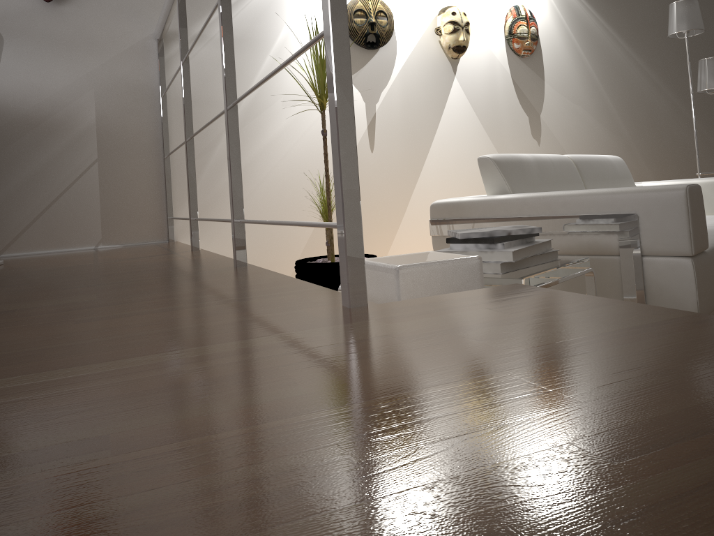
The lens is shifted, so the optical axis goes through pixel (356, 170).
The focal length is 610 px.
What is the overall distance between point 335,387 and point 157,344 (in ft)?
1.00

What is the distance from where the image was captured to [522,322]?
2.33 ft

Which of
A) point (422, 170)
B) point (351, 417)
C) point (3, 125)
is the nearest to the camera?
point (351, 417)

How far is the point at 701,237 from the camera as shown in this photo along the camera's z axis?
1781mm

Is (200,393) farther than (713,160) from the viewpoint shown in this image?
No

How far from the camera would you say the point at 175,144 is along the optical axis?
3023 mm

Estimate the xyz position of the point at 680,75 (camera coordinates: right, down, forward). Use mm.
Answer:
(2371, -698, 4480)

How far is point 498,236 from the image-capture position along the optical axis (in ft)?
5.16

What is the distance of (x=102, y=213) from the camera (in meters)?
2.87

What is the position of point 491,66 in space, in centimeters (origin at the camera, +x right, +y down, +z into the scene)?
(84, -65, 381)

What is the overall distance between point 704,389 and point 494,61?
3.53 m

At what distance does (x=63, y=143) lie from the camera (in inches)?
111

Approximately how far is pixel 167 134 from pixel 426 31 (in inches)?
64.2

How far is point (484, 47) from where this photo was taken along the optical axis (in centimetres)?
380

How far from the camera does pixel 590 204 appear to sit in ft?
6.26

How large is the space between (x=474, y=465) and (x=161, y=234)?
281 cm

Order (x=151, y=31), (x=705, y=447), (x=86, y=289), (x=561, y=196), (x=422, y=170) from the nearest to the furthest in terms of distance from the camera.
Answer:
(x=705, y=447)
(x=86, y=289)
(x=561, y=196)
(x=151, y=31)
(x=422, y=170)

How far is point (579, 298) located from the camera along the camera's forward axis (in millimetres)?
830

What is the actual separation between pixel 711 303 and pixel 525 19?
245 centimetres

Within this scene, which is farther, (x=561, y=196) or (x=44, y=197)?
(x=44, y=197)

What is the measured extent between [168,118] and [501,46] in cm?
209

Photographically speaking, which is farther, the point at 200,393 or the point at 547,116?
the point at 547,116

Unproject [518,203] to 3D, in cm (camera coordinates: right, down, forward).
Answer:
(55, 11, 207)
